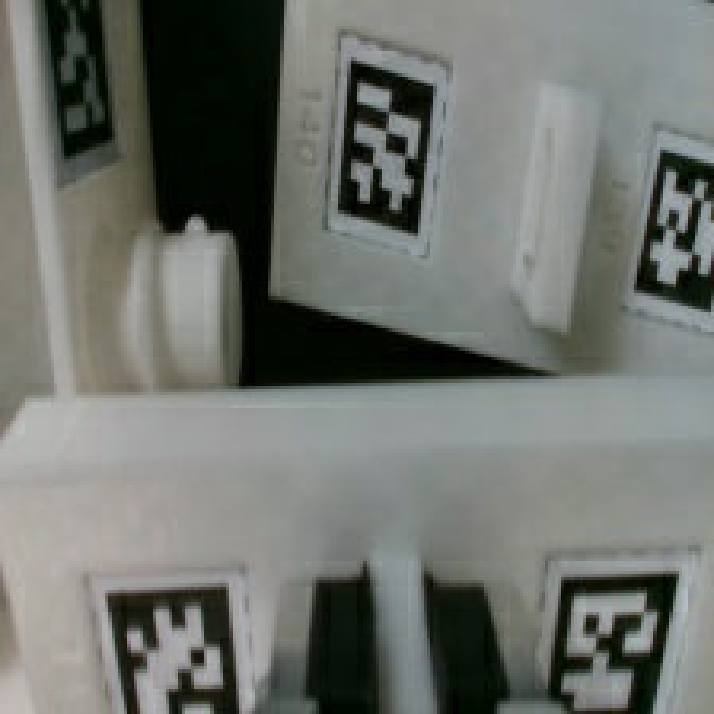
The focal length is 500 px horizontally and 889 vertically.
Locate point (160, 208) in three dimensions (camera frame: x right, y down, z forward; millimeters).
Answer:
(-54, -21, 134)

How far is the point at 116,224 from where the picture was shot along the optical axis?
11.2cm

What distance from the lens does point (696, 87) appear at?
0.118 meters

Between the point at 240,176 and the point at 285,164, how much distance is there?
0.018 meters

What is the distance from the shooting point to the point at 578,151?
10.3 cm

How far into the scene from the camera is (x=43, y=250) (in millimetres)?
92

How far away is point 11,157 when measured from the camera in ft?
0.421

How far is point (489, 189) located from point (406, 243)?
2.1 cm

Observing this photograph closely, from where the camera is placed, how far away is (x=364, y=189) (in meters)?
0.122

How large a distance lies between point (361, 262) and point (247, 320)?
0.036 m

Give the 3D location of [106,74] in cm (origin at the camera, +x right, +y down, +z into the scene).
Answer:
(-5.6, -3.4, 11.0)

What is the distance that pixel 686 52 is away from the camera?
0.117 m

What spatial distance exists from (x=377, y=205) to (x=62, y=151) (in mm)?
66

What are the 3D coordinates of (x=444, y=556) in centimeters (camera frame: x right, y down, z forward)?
(1.2, 1.7, 7.3)

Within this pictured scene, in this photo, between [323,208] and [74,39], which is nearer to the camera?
[74,39]

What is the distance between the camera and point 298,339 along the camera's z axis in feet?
0.463

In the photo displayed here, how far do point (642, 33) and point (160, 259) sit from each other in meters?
0.110

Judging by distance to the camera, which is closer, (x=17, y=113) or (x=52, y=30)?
(x=52, y=30)

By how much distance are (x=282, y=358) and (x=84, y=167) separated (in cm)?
5.7

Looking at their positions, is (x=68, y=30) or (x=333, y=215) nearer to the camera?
(x=68, y=30)

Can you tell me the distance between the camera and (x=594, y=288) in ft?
0.414
